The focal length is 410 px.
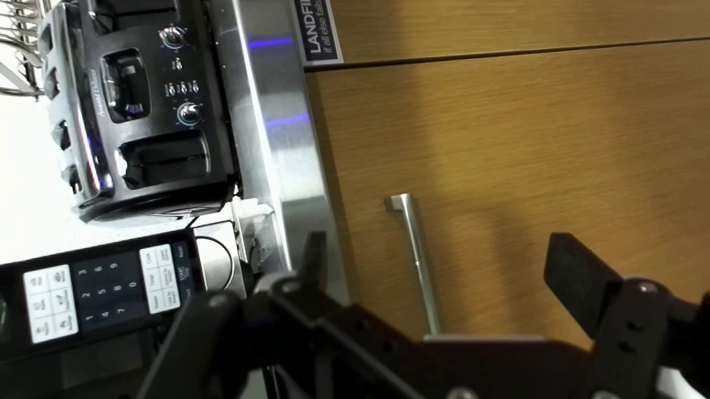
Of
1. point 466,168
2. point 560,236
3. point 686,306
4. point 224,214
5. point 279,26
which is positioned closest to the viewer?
point 686,306

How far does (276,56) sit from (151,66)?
26.1cm

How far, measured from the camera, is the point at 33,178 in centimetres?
77.5

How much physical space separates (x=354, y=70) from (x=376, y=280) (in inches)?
6.44

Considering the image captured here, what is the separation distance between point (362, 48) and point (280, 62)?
78mm

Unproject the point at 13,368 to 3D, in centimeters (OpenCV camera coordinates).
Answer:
(-31.7, 15.4, 37.4)

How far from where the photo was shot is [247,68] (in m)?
0.27

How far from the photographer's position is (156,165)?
468 millimetres

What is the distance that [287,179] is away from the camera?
0.27 meters

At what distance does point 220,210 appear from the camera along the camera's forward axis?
1.711ft

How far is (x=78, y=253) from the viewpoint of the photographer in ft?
1.33

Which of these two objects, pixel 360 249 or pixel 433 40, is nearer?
pixel 360 249

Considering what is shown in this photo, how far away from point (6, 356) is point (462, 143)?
17.85 inches

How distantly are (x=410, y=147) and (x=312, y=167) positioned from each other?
0.300 feet

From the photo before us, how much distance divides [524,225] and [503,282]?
0.06 meters

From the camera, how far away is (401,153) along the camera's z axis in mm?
323

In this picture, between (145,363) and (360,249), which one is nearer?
(360,249)

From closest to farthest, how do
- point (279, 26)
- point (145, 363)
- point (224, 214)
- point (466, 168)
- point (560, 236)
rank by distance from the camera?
point (560, 236)
point (279, 26)
point (466, 168)
point (145, 363)
point (224, 214)

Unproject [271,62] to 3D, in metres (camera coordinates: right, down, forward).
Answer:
(-0.060, -0.095, 0.277)

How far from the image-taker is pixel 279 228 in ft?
0.88

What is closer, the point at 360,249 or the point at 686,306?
the point at 686,306

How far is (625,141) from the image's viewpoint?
409 millimetres

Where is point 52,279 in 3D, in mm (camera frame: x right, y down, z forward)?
(-296, 76, 394)
